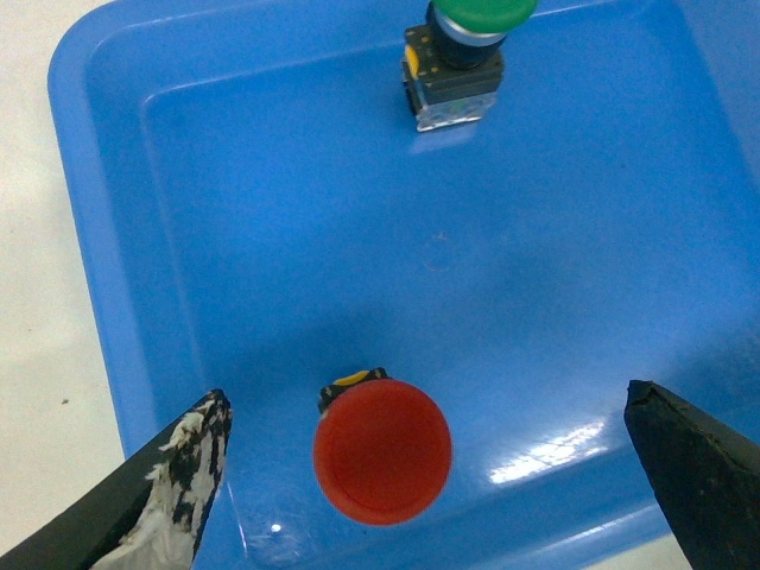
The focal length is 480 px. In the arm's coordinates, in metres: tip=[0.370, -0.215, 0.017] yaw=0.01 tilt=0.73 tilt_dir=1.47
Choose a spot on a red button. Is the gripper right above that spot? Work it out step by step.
Red button: at (382, 449)
Spot straight below the gripper: (412, 404)
Gap right in the picture ~ -0.008 m
Gap up in the picture ~ -0.012 m
Picture right, in the arm's axes = (cos(yaw), sin(yaw)) = (cos(0.01), sin(0.01)) = (1.000, 0.010)
Picture up, in the arm's axes = (-sin(yaw), cos(yaw)) = (-0.010, 1.000)
Move = gap right * picture right + gap up * picture up = -0.008 * (1.000, 0.010) + (-0.012) * (-0.010, 1.000) = (-0.008, -0.012) m
Goal = tip + move = (0.370, -0.215) + (-0.008, -0.012) = (0.362, -0.227) m
Distance to move = sqrt((-0.008)**2 + (-0.012)**2) = 0.014 m
Lined up (within 0.02 m)? 0.014 < 0.02, so yes
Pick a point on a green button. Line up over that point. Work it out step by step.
Green button: at (466, 49)
Spot straight below the gripper: (412, 404)
Gap right in the picture ~ 0.025 m
Gap up in the picture ~ 0.124 m
Picture right, in the arm's axes = (cos(yaw), sin(yaw)) = (cos(0.01), sin(0.01)) = (1.000, 0.010)
Picture up, in the arm's axes = (-sin(yaw), cos(yaw)) = (-0.010, 1.000)
Move = gap right * picture right + gap up * picture up = 0.025 * (1.000, 0.010) + 0.124 * (-0.010, 1.000) = (0.024, 0.124) m
Goal = tip + move = (0.370, -0.215) + (0.024, 0.124) = (0.394, -0.091) m
Distance to move = sqrt(0.024**2 + 0.124**2) = 0.126 m
Lined up already (within 0.02 m)? 0.126 >= 0.02, so no
